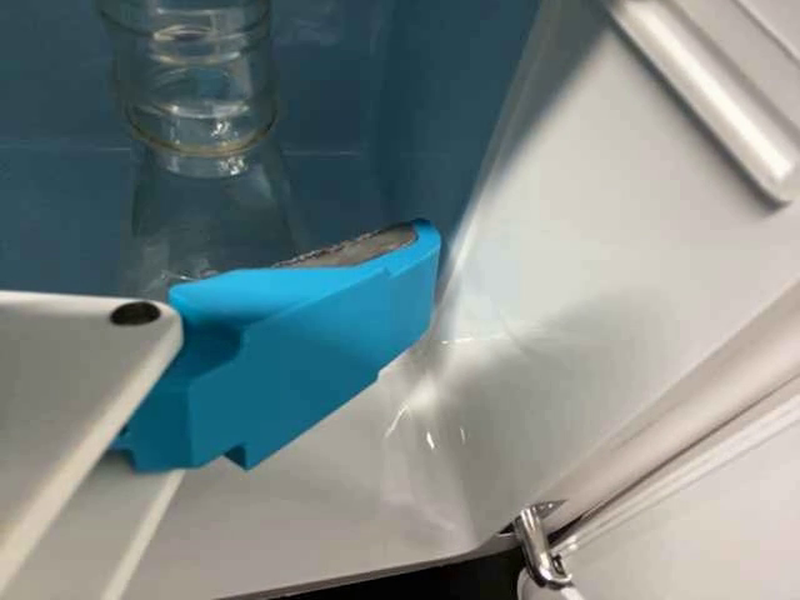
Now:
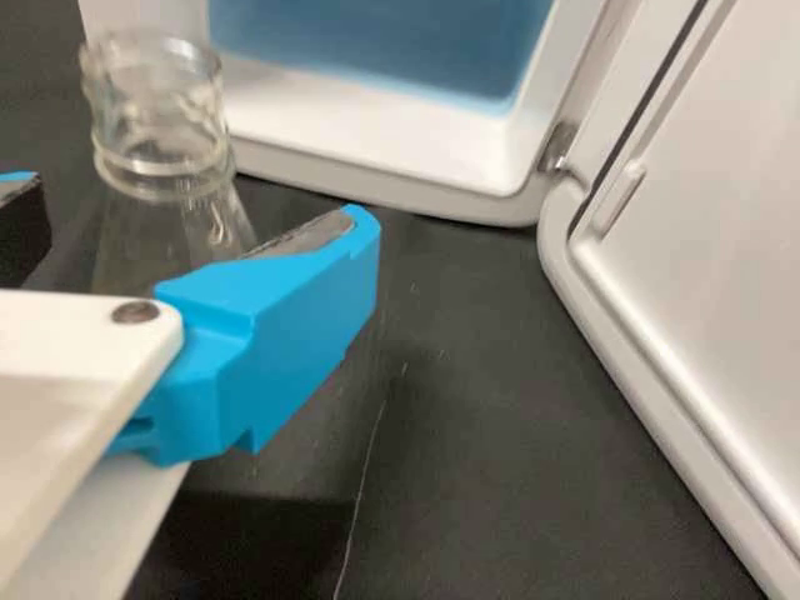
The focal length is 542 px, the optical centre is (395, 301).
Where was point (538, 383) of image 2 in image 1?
out of view
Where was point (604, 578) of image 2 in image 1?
out of view
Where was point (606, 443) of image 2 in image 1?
out of view
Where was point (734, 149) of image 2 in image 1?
out of view
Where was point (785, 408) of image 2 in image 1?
out of view
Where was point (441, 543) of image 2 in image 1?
out of view
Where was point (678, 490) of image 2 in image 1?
out of view
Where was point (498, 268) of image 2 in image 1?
out of view
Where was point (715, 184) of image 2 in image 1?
out of view
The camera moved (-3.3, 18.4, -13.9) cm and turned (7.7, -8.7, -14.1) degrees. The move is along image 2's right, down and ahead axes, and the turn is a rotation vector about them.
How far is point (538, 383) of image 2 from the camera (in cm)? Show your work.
Same point in image 1: out of view, so can't triangulate
Depth ≈ 26.4 cm
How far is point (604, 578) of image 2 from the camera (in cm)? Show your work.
Same point in image 1: out of view, so can't triangulate
Depth ≈ 20.7 cm
